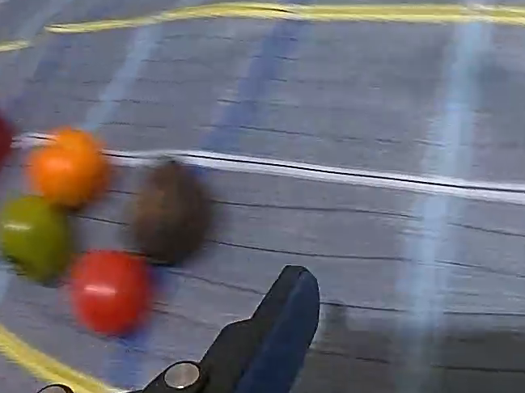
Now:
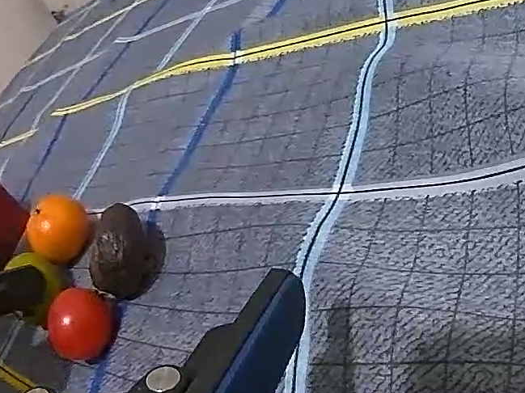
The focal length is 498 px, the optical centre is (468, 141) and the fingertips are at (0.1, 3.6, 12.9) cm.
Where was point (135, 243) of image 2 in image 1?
[190, 204]
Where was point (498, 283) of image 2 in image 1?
out of view
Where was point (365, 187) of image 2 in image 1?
[468, 183]
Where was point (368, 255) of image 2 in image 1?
[480, 256]
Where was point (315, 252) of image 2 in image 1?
[422, 246]
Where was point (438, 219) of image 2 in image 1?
out of view
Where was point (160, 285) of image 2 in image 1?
[224, 259]
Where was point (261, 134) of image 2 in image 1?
[336, 104]
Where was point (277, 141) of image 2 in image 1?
[357, 115]
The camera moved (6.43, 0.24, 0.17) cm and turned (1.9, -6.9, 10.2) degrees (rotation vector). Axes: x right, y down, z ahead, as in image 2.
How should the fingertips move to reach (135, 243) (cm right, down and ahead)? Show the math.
Same point in image 1: (190, 204)
Lens distortion: too large to triangulate
Depth: about 16.9 cm
Right of the camera: about -13.8 cm
Down from the camera: about 4.2 cm
Offset = (right, down, depth) - fingertips = (-13.8, 4.2, 16.9) - (0.1, 3.6, 12.9) = (-13.9, 0.6, 4.0) cm
Would the fingertips close on that exact spot? no
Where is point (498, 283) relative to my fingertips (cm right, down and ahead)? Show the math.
Same point in image 1: out of view, so can't triangulate
Depth: about 14.1 cm
Right of the camera = (x - centre x) * depth / focal length = (498 - 468) * 14.1 / 498 = 0.8 cm
Down from the camera = (y - centre y) * depth / focal length = (283 - 141) * 14.1 / 498 = 4.0 cm
Offset = (right, down, depth) - fingertips = (0.8, 4.0, 14.1) - (0.1, 3.6, 12.9) = (0.7, 0.4, 1.2) cm
Would the fingertips close on that exact spot? maybe
